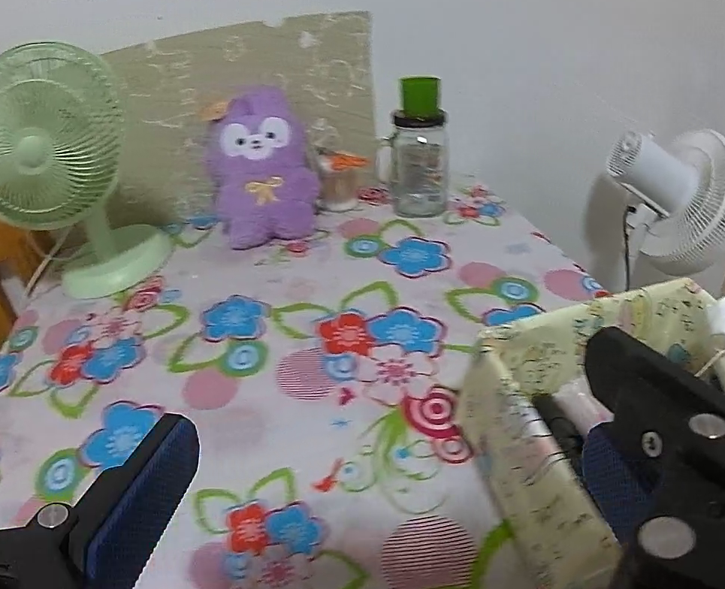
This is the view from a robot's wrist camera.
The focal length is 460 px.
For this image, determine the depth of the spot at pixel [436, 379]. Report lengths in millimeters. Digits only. 377
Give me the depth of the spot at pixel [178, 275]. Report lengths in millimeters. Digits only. 548
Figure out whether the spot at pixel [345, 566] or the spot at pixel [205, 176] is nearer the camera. spot at pixel [345, 566]
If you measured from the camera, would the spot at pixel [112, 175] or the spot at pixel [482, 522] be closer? spot at pixel [482, 522]
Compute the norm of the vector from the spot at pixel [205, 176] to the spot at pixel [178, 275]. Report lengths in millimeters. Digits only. 195
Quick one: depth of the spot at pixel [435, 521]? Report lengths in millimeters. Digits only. 269
